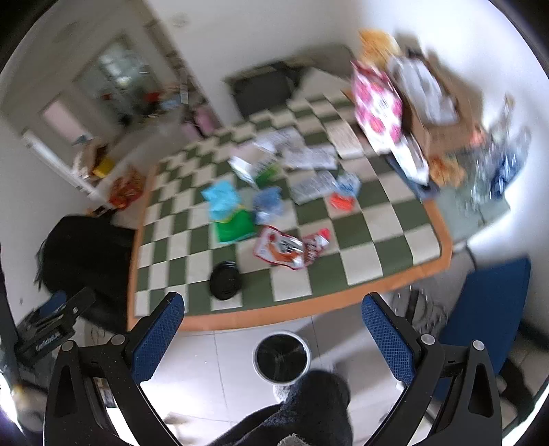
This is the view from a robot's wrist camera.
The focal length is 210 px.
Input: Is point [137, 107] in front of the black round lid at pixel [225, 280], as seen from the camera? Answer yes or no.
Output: No.
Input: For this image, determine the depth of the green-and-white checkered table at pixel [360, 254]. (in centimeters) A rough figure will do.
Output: 41cm.
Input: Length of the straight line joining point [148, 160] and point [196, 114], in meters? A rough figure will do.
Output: 1.37m.
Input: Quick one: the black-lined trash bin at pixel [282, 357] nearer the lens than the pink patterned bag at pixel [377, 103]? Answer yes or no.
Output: No.
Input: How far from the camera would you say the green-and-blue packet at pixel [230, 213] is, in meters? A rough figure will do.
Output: 0.50m.
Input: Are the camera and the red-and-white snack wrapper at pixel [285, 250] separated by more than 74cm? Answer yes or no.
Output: No.
